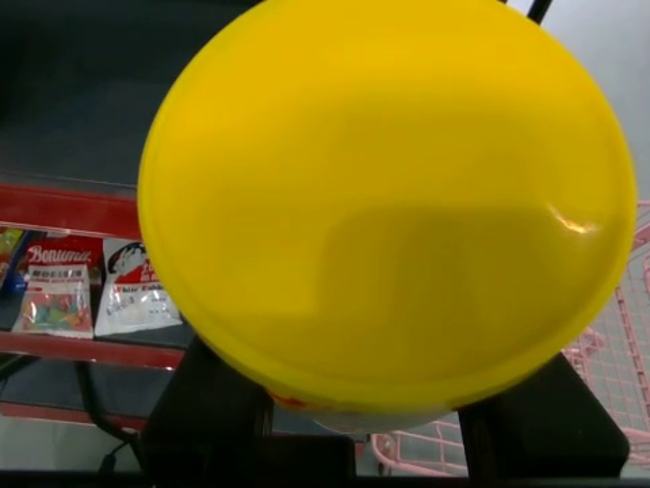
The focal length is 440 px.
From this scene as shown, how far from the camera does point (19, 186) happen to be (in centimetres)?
36.2

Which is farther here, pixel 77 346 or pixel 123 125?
pixel 77 346

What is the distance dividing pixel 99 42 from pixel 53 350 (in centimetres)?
51.4

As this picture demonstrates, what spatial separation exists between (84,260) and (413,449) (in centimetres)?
84.2

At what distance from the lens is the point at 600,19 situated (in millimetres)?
2233

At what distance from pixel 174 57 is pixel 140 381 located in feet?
2.799

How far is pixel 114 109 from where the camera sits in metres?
0.416

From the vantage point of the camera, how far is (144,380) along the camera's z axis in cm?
107.0

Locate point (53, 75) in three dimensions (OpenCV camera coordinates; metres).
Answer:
(-0.268, -0.167, 0.435)

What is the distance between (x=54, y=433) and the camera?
1048 mm

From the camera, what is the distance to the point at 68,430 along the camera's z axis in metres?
1.048

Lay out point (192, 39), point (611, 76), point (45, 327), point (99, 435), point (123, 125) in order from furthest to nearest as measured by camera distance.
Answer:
point (611, 76) → point (99, 435) → point (45, 327) → point (192, 39) → point (123, 125)

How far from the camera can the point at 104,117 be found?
16.13 inches

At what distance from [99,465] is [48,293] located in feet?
1.775

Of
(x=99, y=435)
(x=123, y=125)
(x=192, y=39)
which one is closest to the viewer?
(x=123, y=125)

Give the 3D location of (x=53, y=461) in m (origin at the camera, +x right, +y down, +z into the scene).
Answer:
(-0.638, 0.511, 1.032)

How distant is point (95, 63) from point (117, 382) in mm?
847

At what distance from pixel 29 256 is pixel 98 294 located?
0.136m

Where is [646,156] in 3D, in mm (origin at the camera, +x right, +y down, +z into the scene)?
(1311, -357, 1817)

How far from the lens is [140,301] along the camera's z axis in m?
0.725

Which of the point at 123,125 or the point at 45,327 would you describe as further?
the point at 45,327

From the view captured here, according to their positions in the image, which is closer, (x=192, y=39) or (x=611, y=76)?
(x=192, y=39)

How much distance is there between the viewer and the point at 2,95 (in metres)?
0.415
